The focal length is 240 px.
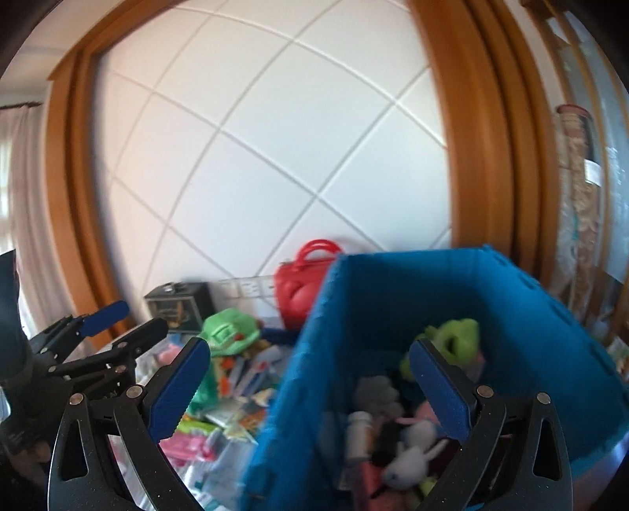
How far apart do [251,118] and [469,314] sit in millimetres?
891

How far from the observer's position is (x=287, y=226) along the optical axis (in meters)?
0.797

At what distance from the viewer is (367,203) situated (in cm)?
74.5

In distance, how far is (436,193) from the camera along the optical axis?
0.704 metres

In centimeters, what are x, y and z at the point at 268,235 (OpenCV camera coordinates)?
(-14.1, -11.2, 81.4)

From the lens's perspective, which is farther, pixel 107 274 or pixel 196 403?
pixel 107 274

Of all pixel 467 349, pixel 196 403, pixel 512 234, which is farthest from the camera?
pixel 512 234

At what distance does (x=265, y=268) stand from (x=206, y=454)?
2.077 feet

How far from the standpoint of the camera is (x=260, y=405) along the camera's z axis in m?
0.495

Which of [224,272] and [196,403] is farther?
[224,272]

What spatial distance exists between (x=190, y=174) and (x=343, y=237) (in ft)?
1.963

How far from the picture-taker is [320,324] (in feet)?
1.036

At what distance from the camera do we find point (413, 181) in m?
0.702

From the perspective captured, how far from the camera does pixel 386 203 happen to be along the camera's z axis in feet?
2.418

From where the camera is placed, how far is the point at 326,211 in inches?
30.20

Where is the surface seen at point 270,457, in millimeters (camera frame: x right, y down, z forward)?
(-30, 142, 141)

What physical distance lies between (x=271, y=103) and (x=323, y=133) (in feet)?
0.676
